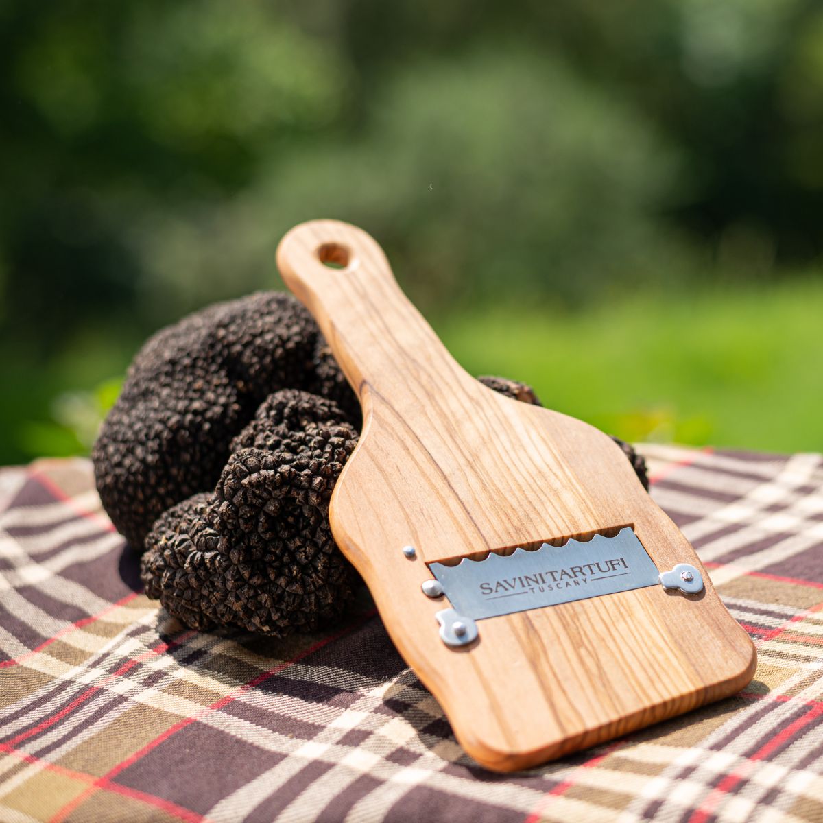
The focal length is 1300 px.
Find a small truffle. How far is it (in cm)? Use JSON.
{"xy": [260, 527], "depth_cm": 39.5}
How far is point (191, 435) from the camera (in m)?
0.44
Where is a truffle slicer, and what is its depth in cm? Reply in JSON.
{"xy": [503, 536], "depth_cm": 38.3}
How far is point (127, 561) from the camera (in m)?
0.48
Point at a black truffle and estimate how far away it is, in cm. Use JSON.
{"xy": [196, 403], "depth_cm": 44.7}
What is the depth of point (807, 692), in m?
0.37
